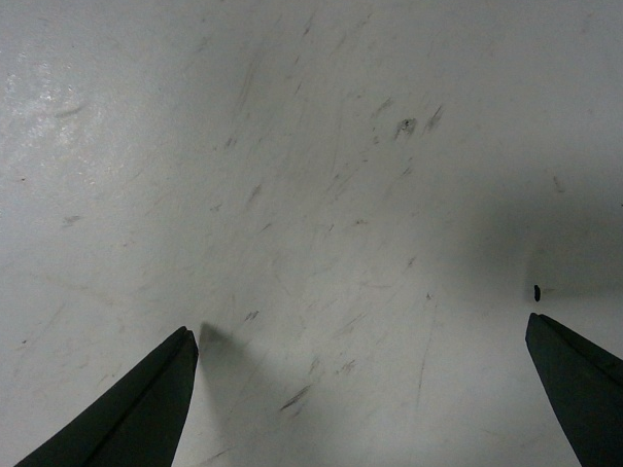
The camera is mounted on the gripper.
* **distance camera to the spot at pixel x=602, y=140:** 11.1 centimeters
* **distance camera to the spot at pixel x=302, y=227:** 10.1 centimeters
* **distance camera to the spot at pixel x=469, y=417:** 12.0 centimeters
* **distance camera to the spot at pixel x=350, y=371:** 11.0 centimeters
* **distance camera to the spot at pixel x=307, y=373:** 10.8 centimeters
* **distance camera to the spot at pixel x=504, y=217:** 11.1 centimeters
